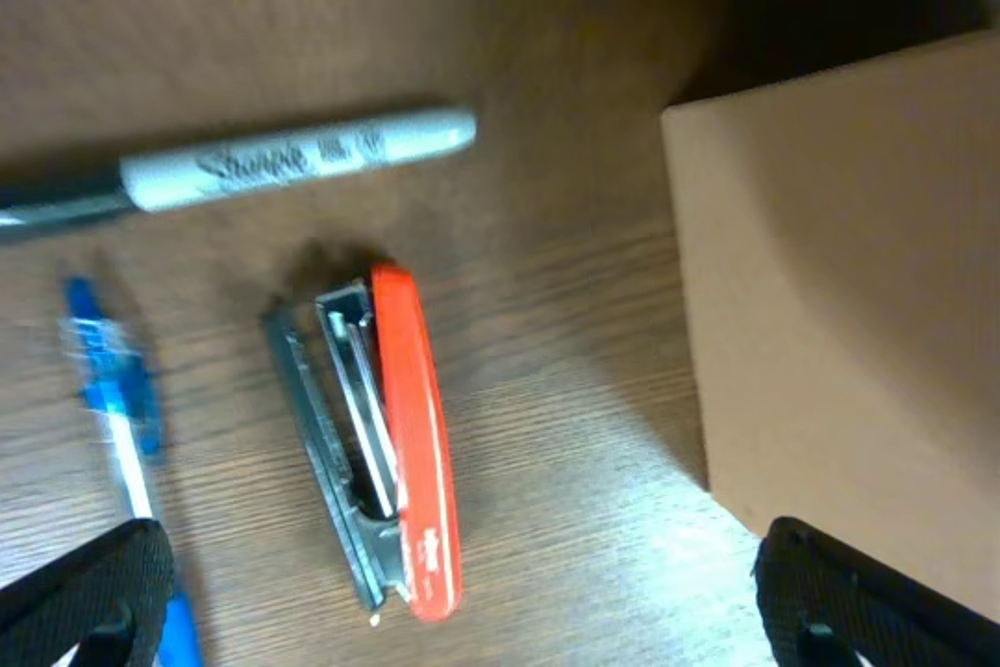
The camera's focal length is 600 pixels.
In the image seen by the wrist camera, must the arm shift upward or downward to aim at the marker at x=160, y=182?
up
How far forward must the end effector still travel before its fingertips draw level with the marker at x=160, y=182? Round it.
roughly 0.08 m
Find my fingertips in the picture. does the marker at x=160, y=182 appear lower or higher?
higher
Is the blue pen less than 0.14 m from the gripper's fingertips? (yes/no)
yes
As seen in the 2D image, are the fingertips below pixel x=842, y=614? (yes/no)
no
